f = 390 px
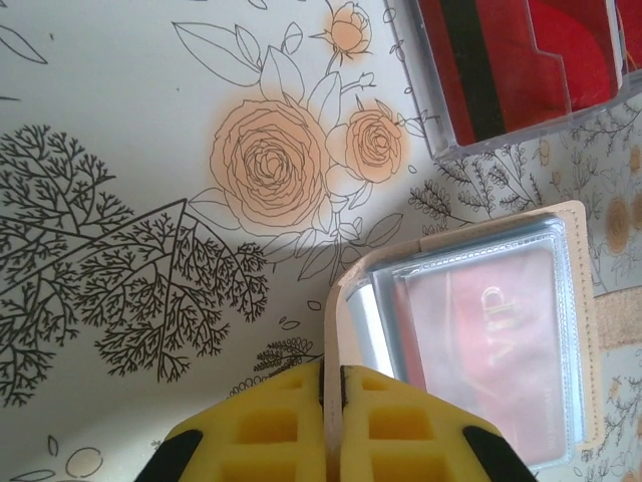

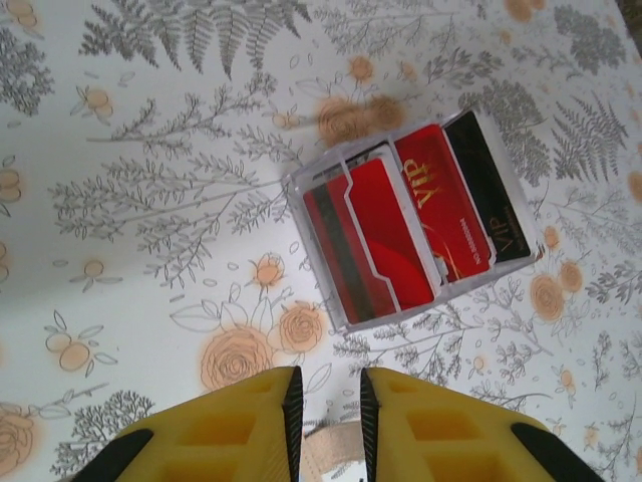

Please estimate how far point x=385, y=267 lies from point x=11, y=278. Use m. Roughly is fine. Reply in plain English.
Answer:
Point x=385, y=267 and point x=11, y=278 are 0.18 m apart.
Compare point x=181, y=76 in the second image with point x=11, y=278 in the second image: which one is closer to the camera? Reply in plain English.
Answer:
Looking at point x=181, y=76 in the second image and point x=11, y=278 in the second image, what sits nearer the lens is point x=11, y=278 in the second image.
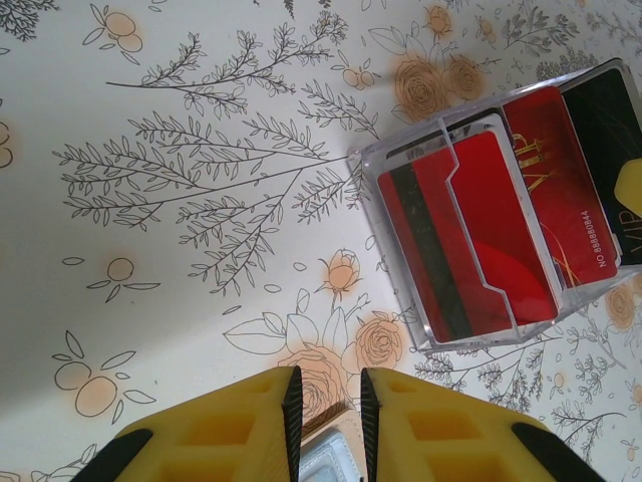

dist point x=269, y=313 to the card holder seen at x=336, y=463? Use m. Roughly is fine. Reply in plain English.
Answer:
Point x=269, y=313 and the card holder seen at x=336, y=463 sit about 0.07 m from each other.
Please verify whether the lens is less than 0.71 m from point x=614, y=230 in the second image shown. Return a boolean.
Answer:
true
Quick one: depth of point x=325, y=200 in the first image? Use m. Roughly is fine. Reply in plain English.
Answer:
In camera coordinates, point x=325, y=200 in the first image has a depth of 0.13 m.
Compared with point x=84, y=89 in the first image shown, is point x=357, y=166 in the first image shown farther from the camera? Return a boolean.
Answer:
true
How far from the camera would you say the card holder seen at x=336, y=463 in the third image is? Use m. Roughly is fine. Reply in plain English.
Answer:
The estimated depth of the card holder seen at x=336, y=463 in the third image from the camera is 0.16 m.
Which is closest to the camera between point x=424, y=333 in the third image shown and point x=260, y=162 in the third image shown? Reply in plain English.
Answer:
Looking at point x=424, y=333 in the third image shown and point x=260, y=162 in the third image shown, what sits nearer the lens is point x=260, y=162 in the third image shown.
